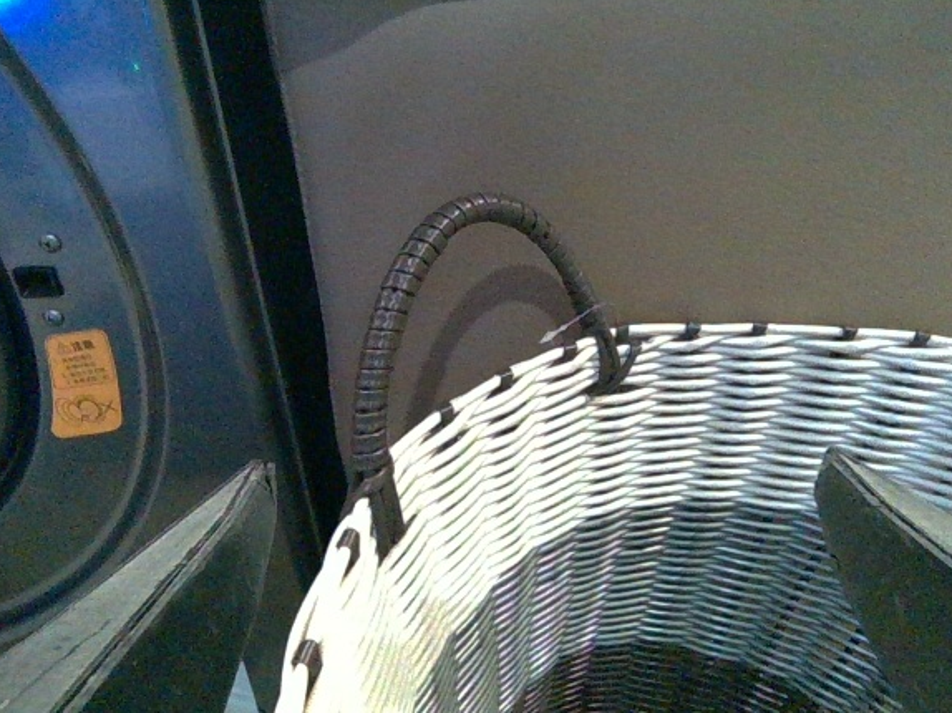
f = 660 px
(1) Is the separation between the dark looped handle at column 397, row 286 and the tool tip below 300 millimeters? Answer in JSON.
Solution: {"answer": true}
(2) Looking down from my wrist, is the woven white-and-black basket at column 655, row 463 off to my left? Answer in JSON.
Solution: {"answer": false}
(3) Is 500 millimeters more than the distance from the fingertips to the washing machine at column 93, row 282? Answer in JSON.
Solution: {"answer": true}
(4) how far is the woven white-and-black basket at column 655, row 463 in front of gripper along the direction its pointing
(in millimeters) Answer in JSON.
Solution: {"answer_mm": 189}
